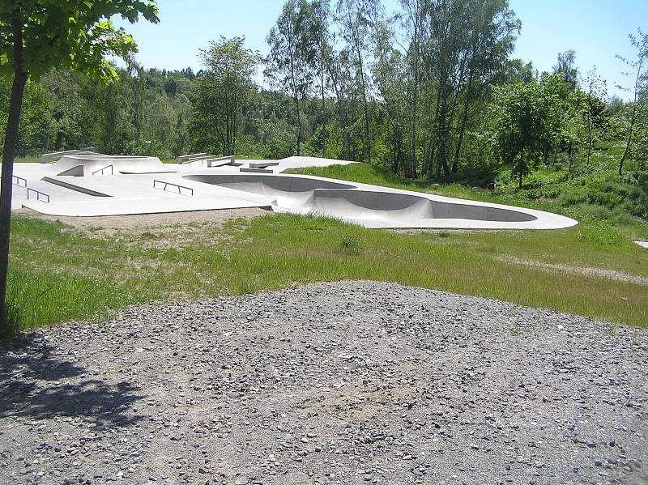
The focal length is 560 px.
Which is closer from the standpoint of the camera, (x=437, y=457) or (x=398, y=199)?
(x=437, y=457)

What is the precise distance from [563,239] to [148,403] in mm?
14300

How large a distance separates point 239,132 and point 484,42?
108 feet

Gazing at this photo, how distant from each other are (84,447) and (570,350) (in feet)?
16.0

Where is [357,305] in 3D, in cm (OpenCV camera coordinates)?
(44, 84, 747)

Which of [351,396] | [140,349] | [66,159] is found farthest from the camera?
[66,159]

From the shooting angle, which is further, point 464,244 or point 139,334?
point 464,244

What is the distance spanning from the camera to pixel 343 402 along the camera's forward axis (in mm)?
4648

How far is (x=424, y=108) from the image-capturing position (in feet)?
119

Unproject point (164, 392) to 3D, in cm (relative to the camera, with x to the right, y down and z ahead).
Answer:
(-133, 125, 473)

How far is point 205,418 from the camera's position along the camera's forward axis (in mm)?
4293

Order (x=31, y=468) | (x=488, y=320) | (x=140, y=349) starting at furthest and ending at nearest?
(x=488, y=320) → (x=140, y=349) → (x=31, y=468)

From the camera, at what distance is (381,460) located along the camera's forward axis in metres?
3.77

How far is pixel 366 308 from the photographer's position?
736 centimetres

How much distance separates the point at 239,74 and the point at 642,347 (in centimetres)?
4527

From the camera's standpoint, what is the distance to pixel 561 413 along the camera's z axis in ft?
14.9

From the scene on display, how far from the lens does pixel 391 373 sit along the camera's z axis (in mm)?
5289

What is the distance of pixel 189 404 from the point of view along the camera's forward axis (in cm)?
453

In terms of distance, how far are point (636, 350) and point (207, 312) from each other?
4.95 metres

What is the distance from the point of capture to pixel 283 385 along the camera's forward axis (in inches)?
195

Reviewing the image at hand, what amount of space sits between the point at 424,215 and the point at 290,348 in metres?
16.4

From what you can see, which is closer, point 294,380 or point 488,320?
point 294,380

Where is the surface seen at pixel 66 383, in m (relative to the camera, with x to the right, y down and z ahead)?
(-2.18, 1.19, 4.78)
